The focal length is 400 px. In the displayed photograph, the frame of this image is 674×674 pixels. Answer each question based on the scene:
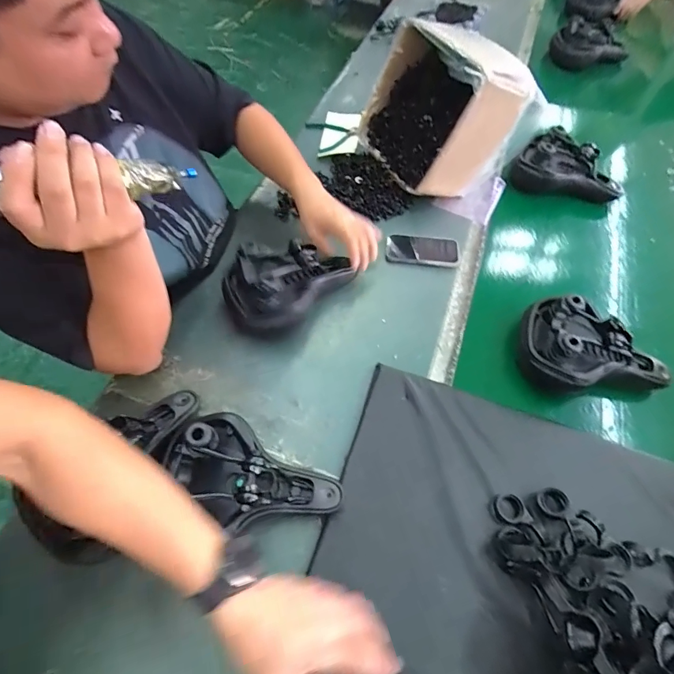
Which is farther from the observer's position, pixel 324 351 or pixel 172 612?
pixel 324 351

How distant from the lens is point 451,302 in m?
0.80

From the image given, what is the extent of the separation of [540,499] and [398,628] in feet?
0.85

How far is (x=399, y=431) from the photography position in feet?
2.11

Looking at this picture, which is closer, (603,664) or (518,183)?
(603,664)

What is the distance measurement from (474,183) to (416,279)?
30.7cm

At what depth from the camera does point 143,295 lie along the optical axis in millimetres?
523

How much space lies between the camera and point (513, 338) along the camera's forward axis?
0.83m

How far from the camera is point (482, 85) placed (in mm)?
694

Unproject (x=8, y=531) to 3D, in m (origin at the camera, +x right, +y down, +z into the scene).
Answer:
(-0.456, 0.270, 0.556)

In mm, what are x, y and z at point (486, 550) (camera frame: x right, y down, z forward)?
(208, 296, 557)

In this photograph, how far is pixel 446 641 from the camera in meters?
0.50

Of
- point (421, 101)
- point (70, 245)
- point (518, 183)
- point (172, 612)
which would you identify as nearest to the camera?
point (70, 245)

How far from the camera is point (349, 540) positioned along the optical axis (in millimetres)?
563

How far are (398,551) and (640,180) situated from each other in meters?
1.15

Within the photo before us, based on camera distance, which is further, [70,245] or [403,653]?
[403,653]

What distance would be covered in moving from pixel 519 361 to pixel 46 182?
78.3 cm

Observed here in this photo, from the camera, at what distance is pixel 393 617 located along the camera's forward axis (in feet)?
1.70

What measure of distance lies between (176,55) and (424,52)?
50.6 centimetres

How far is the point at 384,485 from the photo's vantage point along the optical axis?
23.60 inches

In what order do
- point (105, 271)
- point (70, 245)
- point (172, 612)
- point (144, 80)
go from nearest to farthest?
point (70, 245) → point (105, 271) → point (172, 612) → point (144, 80)

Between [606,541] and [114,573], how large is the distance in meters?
0.66

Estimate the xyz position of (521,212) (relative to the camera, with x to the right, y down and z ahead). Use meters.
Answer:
(0.475, -0.321, 1.030)
